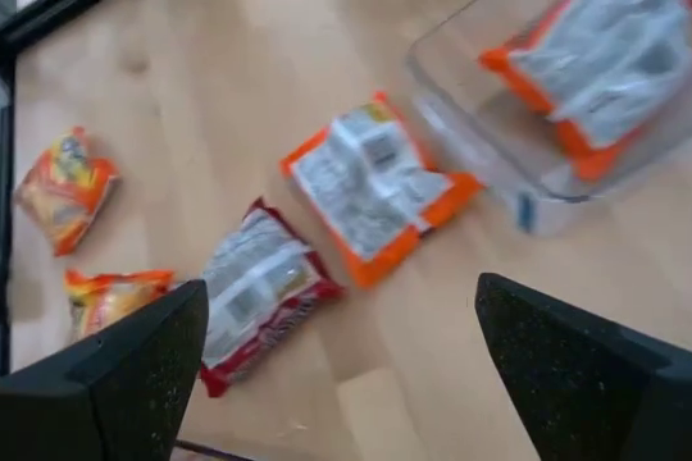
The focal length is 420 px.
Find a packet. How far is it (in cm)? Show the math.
Location: (378, 191)
Opposite edges: (331, 124), (420, 235)
Size in the image = √((420 - 331)² + (235 - 124)²) = 142 px
Actual size ≈ 12.4 cm
Depth = focal length × actual size / size in the image = 420 × 12.4 / 142 = 36.7 cm
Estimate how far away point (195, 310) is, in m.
0.097
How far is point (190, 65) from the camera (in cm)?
51.9
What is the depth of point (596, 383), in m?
0.067
